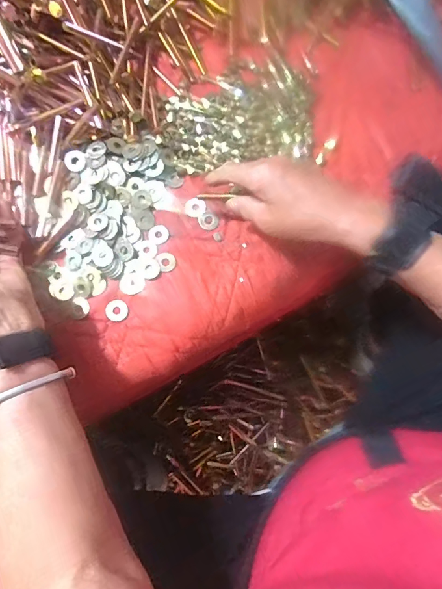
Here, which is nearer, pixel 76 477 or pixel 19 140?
pixel 76 477

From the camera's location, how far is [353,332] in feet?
2.524

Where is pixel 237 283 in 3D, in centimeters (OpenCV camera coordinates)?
(1.8, -1.1, 41.8)

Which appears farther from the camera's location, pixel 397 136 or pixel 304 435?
pixel 304 435

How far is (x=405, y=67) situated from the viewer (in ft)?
1.501

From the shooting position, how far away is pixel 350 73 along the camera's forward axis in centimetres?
47.0

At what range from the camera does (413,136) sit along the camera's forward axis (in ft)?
1.472

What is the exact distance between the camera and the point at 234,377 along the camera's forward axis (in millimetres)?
674

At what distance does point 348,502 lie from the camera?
32.1 centimetres

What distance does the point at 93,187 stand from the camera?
0.430 m

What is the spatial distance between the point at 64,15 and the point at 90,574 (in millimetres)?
510

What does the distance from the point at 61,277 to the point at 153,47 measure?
0.299 metres

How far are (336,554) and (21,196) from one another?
0.440 meters

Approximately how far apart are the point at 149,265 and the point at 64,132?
7.04 inches

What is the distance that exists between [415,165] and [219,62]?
0.964 feet

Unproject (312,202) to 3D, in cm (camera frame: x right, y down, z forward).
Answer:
(7.7, -7.7, 32.8)

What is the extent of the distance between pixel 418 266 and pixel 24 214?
38.7cm

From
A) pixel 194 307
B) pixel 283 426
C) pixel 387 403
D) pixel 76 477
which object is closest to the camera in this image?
pixel 76 477

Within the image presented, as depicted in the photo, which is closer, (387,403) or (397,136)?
(397,136)

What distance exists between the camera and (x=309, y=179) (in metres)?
0.326

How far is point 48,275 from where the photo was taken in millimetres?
417

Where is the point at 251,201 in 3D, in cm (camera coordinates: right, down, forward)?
(2.9, -8.8, 37.1)

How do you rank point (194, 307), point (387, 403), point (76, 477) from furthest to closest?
point (387, 403) → point (194, 307) → point (76, 477)
